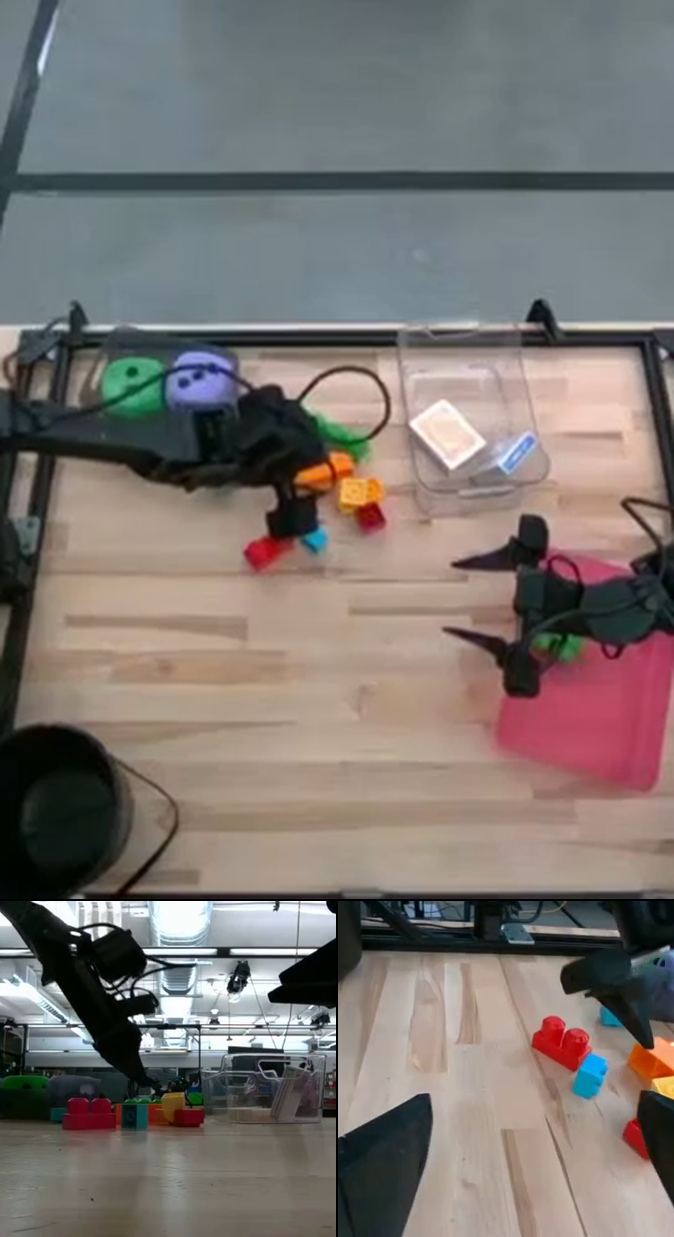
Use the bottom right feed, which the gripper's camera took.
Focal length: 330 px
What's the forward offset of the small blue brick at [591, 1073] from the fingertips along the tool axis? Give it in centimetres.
19.4 cm.
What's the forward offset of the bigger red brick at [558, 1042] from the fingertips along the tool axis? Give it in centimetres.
25.8 cm.
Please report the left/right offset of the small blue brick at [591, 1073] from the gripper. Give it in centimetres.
6.7 cm to the right.
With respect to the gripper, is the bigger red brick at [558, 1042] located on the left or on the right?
Right.
